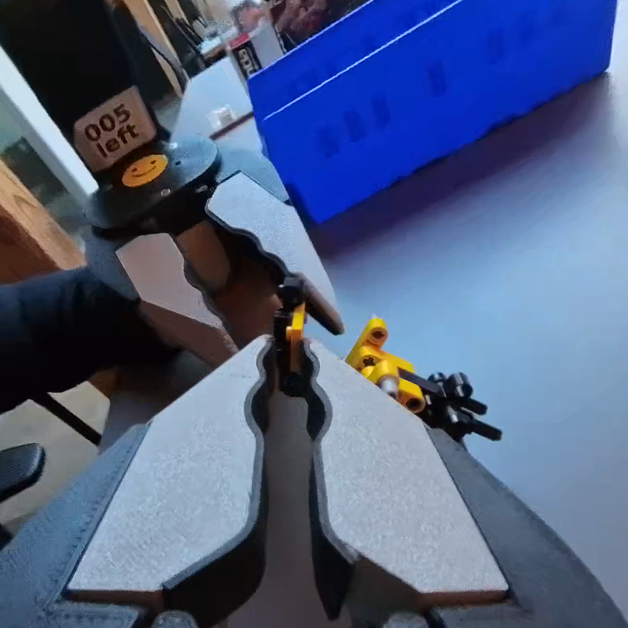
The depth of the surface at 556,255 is 10.8 inches.
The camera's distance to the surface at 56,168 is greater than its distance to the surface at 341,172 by 158.5 inches.
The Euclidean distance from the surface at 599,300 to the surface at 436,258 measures 4.3 inches.
